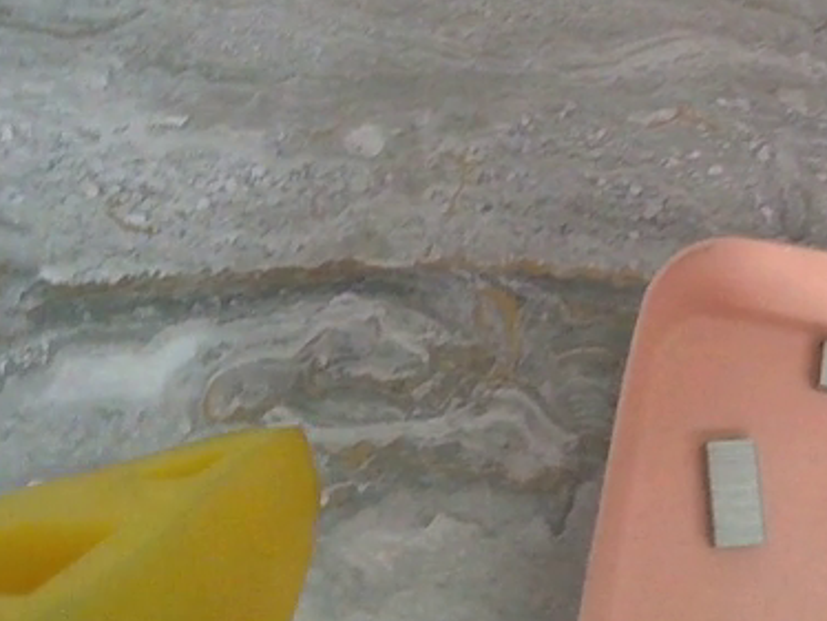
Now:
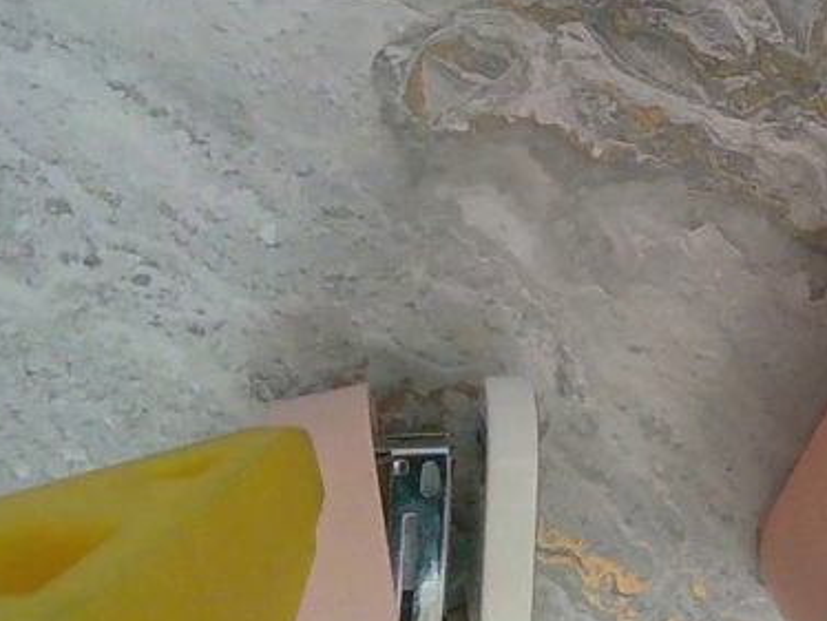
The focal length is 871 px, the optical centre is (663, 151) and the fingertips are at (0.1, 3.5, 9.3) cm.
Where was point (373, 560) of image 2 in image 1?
out of view
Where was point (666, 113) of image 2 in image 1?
[372, 442]
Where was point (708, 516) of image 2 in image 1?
out of view
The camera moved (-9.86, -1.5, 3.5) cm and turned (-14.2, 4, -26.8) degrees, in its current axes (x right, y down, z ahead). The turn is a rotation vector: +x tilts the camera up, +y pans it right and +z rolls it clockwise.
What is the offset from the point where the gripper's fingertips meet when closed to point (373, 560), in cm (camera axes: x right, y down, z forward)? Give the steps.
Same point in image 1: out of view, so can't triangulate
Depth: about 13.0 cm
Right of the camera = (x - centre x) * depth / focal length = (373 - 663) * 13.0 / 871 = -4.3 cm
Down from the camera = (y - centre y) * depth / focal length = (560 - 151) * 13.0 / 871 = 6.1 cm
Offset = (right, down, depth) - fingertips = (-4.3, 6.1, 13.0) - (0.1, 3.5, 9.3) = (-4.4, 2.6, 3.7) cm
If I closed now, would that point be between the fingertips? no
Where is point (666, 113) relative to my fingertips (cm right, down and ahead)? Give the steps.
Same point in image 1: (372, 442)
Lens distortion: small
With the camera's turn undone = (372, 442) rotated by (14.2, -4, 26.8) degrees = (263, 55)
Disparity in x = 263 - 666 = -403 px
Pixels from centre = 263 - 663 = -400 px
Depth = (focal length * move right - pixels from centre * move ahead) / disparity = (871 * (-9.86) - (-400) * 3.5) / (-403) = (-8588.06 - (-1400)) / (-403) = -7188.06 / (-403) = 17.8 cm
Right of the camera = (x - centre x) * depth / focal length = (666 - 663) * 17.8 / 871 = 0.1 cm
Down from the camera = (y - centre y) * depth / focal length = (113 - 151) * 17.8 / 871 = -0.8 cm
Offset = (right, down, depth) - fingertips = (0.1, -0.8, 17.8) - (0.1, 3.5, 9.3) = (0.0, -4.3, 8.5) cm
If I closed now, would that point be between the fingertips? no
